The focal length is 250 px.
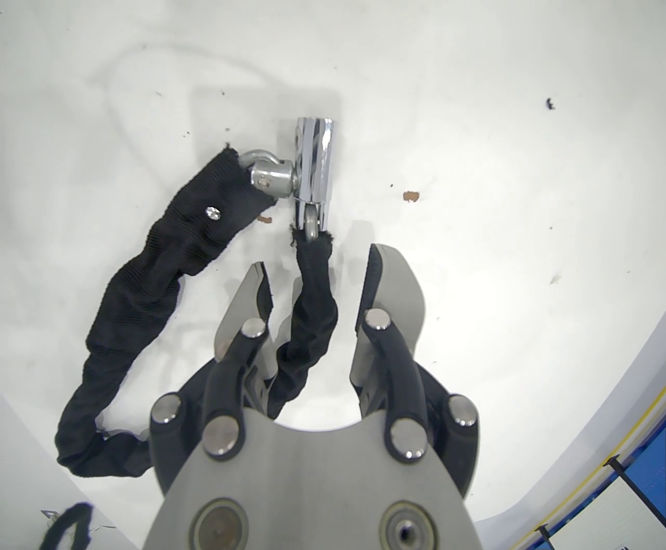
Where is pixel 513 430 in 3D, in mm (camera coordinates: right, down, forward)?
(211, 184, 261)

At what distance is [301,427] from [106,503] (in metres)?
0.231

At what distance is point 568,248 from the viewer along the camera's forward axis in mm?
166

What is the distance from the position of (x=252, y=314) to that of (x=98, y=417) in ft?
0.644

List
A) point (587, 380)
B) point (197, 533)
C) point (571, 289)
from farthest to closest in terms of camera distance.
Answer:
1. point (587, 380)
2. point (571, 289)
3. point (197, 533)

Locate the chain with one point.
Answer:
(156,271)

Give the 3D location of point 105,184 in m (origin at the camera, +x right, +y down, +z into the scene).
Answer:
(-0.106, -0.039, 0.119)

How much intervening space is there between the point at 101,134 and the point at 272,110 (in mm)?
79

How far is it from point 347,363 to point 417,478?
0.456 feet

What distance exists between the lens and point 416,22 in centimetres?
10.4

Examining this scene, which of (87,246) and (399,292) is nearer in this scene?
(399,292)

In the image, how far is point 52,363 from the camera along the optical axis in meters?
0.158

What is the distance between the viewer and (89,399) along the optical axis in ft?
0.491

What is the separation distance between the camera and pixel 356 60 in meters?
0.109

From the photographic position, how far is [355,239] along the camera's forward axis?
0.145m

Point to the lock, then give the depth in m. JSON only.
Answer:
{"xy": [313, 167], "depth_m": 0.111}

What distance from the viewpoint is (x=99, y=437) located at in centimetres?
18.2

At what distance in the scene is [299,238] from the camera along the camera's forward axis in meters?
0.125

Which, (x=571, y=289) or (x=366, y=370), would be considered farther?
(x=571, y=289)
